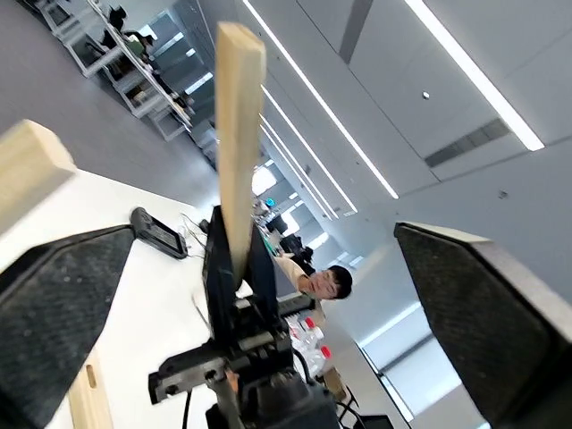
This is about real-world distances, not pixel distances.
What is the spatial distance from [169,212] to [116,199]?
0.255m

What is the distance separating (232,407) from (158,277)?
0.502 meters

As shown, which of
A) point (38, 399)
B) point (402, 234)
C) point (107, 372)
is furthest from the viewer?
point (107, 372)

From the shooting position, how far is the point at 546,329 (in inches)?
2.05

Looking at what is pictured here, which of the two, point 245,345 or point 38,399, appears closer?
point 38,399

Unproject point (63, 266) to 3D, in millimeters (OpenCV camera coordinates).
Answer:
(-55, 11, 68)

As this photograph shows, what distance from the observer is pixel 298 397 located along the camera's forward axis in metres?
0.167

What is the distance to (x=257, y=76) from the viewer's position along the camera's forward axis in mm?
97

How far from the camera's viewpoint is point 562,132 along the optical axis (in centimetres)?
161.0

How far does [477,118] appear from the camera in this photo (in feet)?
6.668

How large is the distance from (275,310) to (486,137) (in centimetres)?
254.7

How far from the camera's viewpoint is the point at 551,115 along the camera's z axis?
159.9 centimetres

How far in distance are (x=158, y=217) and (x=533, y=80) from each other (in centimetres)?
217.4

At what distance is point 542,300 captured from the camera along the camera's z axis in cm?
5.6

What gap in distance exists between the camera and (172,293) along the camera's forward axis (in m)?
0.630

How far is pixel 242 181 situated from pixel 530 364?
10.8cm

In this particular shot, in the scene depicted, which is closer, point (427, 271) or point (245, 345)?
point (427, 271)

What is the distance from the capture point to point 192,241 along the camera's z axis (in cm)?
92.8

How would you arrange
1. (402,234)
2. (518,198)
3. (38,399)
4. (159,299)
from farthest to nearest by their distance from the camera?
(518,198) → (159,299) → (402,234) → (38,399)

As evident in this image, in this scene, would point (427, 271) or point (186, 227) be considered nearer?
point (427, 271)

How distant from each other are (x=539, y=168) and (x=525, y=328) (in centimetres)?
255.1

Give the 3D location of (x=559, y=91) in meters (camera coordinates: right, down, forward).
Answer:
(1.575, -0.743, 1.502)

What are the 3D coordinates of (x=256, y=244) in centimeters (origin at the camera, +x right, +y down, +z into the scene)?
(-1.6, 1.4, 17.9)
